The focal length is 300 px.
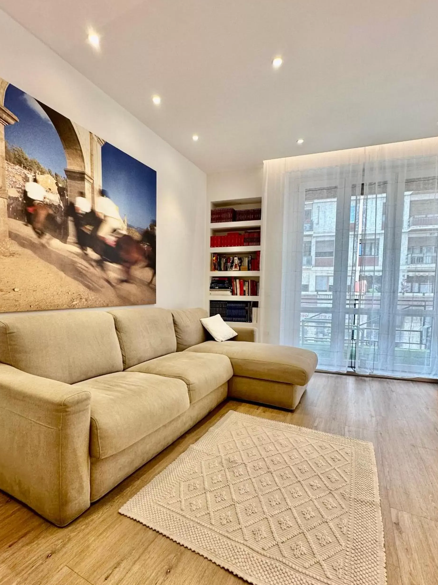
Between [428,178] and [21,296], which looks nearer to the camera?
[21,296]

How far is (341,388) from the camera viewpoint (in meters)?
3.19

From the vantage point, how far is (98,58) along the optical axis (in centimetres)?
220

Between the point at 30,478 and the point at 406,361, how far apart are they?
3.81 meters

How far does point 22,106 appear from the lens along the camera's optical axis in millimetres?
1897

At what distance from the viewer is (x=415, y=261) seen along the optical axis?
352 centimetres

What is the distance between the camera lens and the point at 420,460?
183 centimetres

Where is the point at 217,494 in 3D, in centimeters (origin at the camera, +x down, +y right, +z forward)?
(101, -1, 141)

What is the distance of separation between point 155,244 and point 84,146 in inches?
44.2

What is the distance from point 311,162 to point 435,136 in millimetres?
1261

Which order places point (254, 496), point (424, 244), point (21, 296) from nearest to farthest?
point (254, 496)
point (21, 296)
point (424, 244)

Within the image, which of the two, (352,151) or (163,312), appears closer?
(163,312)

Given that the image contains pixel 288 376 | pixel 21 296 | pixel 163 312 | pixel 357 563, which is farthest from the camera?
pixel 163 312

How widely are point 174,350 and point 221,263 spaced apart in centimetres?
184

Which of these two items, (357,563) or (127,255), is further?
(127,255)

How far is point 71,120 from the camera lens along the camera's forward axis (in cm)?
226

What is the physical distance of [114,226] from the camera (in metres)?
2.63

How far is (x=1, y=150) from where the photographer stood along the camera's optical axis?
177cm

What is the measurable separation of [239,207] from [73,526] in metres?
4.11

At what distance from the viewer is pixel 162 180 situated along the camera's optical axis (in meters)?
3.38

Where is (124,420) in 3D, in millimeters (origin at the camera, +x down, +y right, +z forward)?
(616, -458, 1360)

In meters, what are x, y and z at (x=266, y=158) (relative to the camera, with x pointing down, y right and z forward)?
(-1.69, 0.59, 3.93)

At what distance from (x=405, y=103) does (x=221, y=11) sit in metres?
1.86
